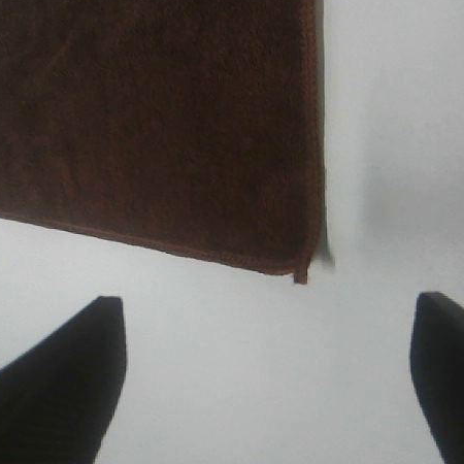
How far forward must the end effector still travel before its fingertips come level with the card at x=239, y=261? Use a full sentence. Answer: I can't spot any card.
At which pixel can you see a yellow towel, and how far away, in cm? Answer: I'd need a view that shows the yellow towel, and this one doesn't.
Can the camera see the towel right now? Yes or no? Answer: Yes.
